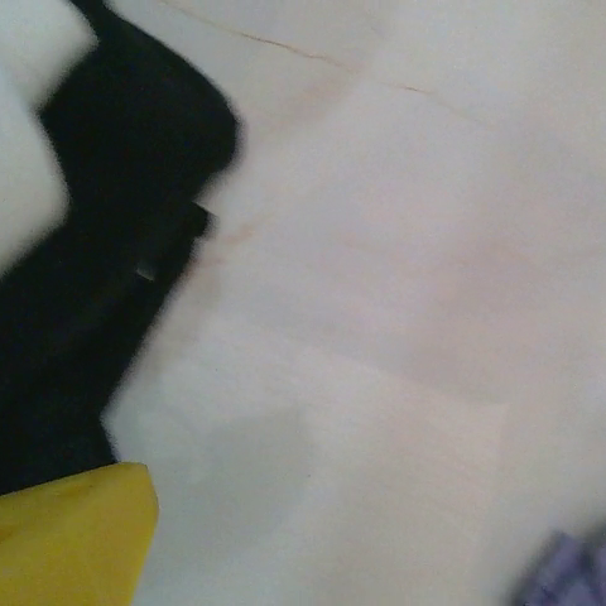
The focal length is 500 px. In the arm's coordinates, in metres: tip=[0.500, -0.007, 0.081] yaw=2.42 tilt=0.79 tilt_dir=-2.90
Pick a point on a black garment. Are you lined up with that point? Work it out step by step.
Black garment: at (99, 265)
Going straight down, the gripper lands at: (279, 453)
Error right in the picture ≈ -0.051 m
Error up in the picture ≈ 0.044 m
Picture right, in the arm's axes = (cos(yaw), sin(yaw)) = (cos(2.42), sin(2.42)) = (-0.751, 0.661)
Picture up, in the arm's axes = (-sin(yaw), cos(yaw)) = (-0.661, -0.751)
Move = error right * picture right + error up * picture up = -0.051 * (-0.751, 0.661) + 0.044 * (-0.661, -0.751) = (0.009, -0.067) m
Target = tip + move = (0.500, -0.007) + (0.009, -0.067) = (0.509, -0.074) m
Length of the move = sqrt(0.009^2 + (-0.067)^2) = 0.068 m
Lined up (within 0.02 m)? 0.068 >= 0.02, so no
